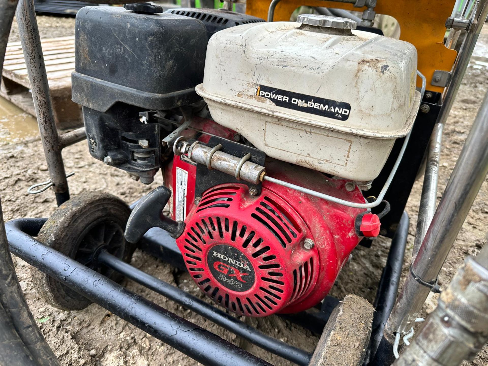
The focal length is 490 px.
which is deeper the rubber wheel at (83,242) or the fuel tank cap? the rubber wheel
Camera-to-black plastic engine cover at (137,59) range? 632 millimetres
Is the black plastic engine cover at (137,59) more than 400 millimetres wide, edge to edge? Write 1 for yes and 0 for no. 0
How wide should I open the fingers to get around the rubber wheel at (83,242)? 203 millimetres
